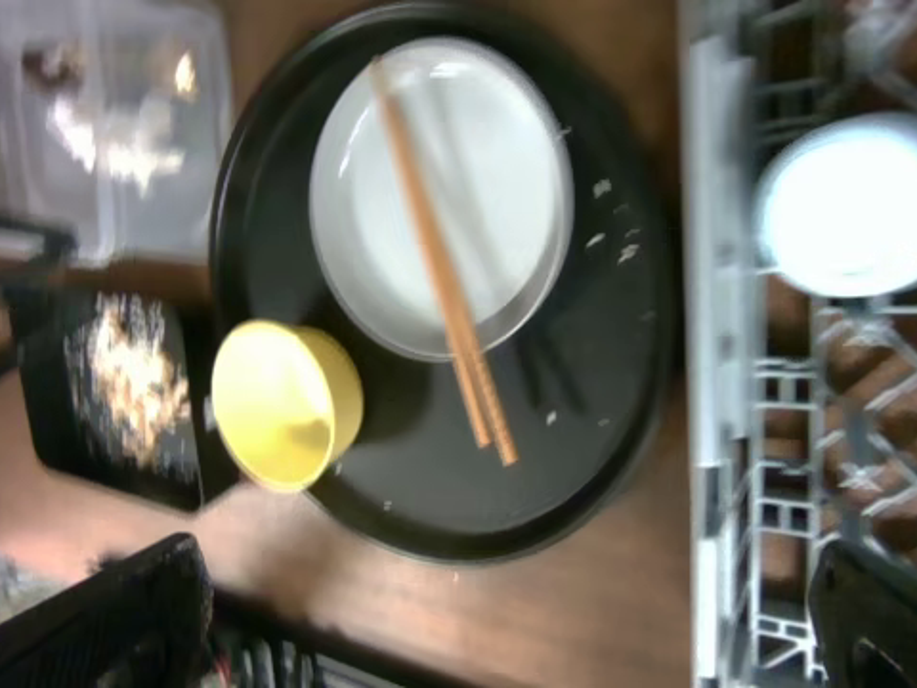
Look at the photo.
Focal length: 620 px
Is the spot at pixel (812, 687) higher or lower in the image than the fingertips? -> Lower
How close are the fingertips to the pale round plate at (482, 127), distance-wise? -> Around 31.8 cm
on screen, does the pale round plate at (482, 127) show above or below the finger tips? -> Above
